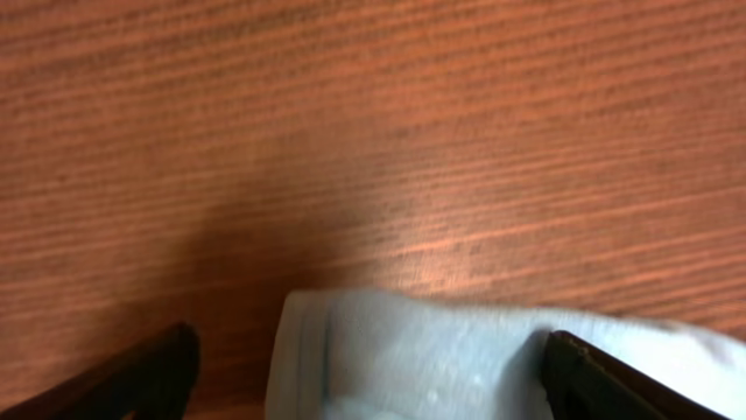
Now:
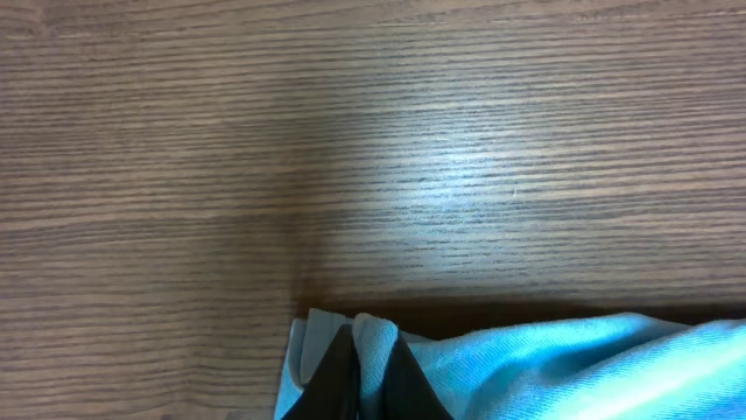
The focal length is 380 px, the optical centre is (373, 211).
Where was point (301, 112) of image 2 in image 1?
[237, 275]
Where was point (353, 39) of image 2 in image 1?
[304, 169]
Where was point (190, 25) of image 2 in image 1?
[79, 171]
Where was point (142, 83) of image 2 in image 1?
[0, 257]
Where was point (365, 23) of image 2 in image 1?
[318, 149]
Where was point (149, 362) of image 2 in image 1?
out of view
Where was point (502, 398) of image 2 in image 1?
out of view
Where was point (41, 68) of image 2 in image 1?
out of view
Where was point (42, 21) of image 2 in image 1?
out of view
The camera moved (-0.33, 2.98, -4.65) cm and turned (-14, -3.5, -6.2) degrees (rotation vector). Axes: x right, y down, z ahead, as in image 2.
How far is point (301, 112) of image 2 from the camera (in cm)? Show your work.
In image 1: (237, 275)
Lens distortion: small
Corrected for the turn = (237, 275) rotated by (14, 3.5, 6.2) degrees = (263, 168)
Shift in y = 168 - 112 = 56 px
Pixels from centre = 168 - 211 = -43 px
Depth = (focal length · move down - pixels from centre · move ahead) / shift = (380 · 2.98 - (-43) · (-4.65)) / 56 = (1132.4 - 199.95) / 56 = 932.45 / 56 = 16.7 cm
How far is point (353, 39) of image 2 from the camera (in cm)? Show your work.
In image 1: (304, 169)
Lens distortion: small
Corrected for the turn = (304, 169) rotated by (14, 3.5, 6.2) degrees = (335, 65)
Shift in y = 65 - 39 = 26 px
Pixels from centre = 65 - 211 = -146 px
Depth = (focal length · move down - pixels from centre · move ahead) / shift = (380 · 2.98 - (-146) · (-4.65)) / 26 = (1132.4 - 678.9) / 26 = 453.5 / 26 = 17.4 cm
